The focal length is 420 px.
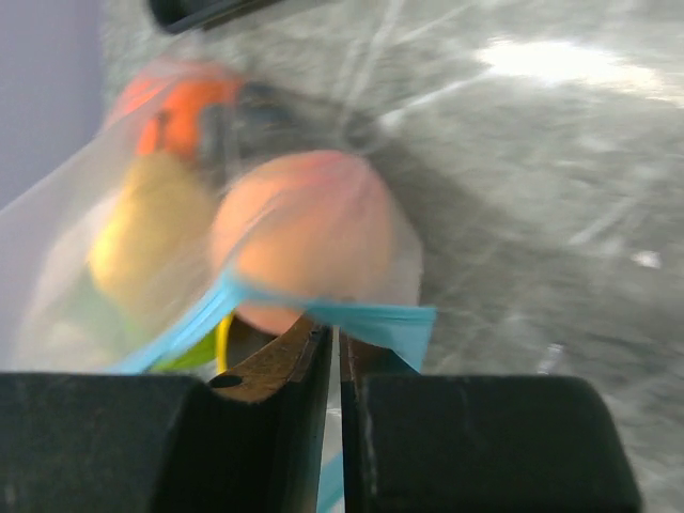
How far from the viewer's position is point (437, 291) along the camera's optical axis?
200 millimetres

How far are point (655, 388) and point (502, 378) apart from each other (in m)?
0.149

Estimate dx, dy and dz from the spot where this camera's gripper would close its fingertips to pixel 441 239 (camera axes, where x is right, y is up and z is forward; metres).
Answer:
(0.048, 0.025, 0.044)

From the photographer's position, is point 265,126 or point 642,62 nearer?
point 642,62

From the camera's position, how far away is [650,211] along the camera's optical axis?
0.137 metres

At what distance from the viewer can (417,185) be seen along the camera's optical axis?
0.198 meters

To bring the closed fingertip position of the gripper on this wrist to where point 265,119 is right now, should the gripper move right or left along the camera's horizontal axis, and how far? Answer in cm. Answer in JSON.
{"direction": "left", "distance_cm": 4.5}

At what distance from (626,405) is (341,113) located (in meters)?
0.211

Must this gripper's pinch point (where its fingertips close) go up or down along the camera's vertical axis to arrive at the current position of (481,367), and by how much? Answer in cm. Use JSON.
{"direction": "down", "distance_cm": 3.3}

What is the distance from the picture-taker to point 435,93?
18.4 cm

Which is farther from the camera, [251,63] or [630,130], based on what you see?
[251,63]

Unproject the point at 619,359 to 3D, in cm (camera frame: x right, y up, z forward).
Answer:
(9.8, -3.8, 15.1)

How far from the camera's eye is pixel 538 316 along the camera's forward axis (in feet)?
0.553

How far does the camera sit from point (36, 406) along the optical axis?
0.033 meters

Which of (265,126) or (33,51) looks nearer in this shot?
(265,126)

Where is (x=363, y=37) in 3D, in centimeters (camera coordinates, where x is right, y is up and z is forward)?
(0.7, 10.6, 20.6)

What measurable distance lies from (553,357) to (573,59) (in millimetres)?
112

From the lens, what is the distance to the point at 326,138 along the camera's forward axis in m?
0.234

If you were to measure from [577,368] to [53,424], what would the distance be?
0.173 metres

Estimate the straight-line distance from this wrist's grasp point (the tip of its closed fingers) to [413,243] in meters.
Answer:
0.062

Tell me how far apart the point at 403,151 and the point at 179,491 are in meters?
0.182

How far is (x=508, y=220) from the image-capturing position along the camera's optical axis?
0.171 metres

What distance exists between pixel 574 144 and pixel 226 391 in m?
0.143

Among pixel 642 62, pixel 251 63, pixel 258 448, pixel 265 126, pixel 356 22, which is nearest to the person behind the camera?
pixel 258 448

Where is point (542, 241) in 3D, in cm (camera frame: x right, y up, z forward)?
(7.5, 0.5, 16.3)

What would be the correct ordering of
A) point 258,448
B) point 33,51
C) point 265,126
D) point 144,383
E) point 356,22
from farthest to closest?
point 33,51, point 265,126, point 356,22, point 258,448, point 144,383

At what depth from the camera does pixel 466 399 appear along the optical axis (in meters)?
0.033
